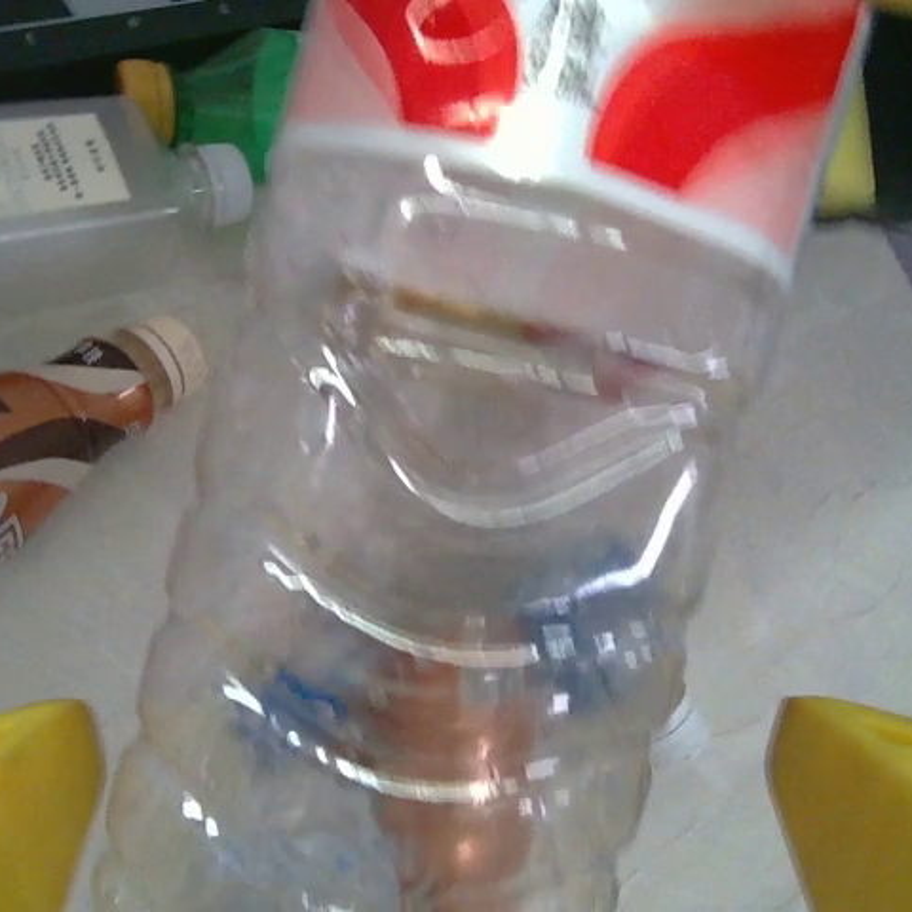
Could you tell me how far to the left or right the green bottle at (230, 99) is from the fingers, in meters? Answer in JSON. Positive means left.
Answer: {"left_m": 0.077}
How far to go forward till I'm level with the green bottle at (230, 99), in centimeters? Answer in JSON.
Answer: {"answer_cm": 25.1}
